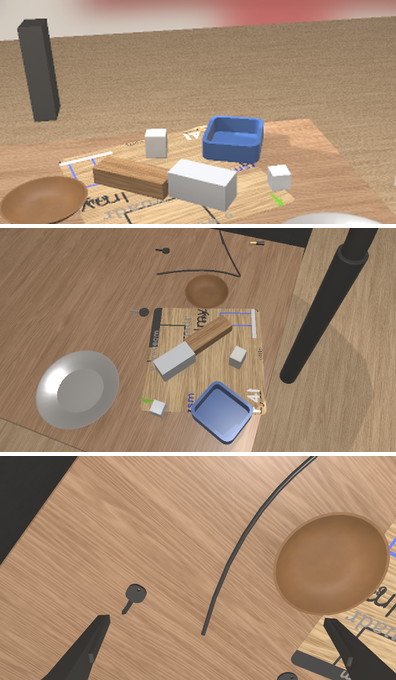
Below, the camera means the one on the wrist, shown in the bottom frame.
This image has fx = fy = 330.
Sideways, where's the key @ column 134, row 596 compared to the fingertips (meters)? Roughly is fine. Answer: 0.09 meters left.
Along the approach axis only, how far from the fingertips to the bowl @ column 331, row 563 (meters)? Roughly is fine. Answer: 0.21 meters.
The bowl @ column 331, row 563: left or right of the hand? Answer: Right.
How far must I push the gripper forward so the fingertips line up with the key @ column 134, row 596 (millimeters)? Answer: 217 millimeters.
